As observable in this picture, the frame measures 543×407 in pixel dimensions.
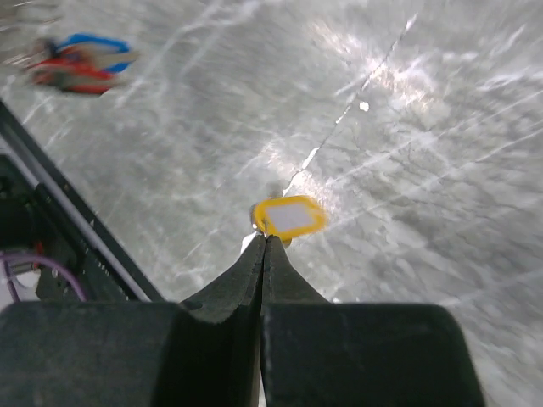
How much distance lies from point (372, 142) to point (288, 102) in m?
0.070

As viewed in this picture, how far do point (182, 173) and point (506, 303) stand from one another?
26.3 centimetres

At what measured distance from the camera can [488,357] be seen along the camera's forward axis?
207mm

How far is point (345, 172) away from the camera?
23.6 centimetres

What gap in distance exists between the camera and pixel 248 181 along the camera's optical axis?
273mm

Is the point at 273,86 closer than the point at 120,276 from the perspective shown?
Yes

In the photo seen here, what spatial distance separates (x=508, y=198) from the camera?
0.634 feet

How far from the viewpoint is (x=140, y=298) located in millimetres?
354

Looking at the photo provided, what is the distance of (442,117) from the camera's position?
0.204 meters

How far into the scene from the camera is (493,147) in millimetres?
194

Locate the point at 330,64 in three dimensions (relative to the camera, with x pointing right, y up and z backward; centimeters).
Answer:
(3.7, 9.6, -23.2)

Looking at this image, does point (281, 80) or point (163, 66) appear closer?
point (281, 80)

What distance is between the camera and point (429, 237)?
215 millimetres

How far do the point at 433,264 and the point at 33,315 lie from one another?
8.80 inches

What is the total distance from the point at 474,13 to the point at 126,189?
1.054 feet

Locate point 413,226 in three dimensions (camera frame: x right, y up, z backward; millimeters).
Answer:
(89, -16, -219)

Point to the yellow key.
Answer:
(290, 217)
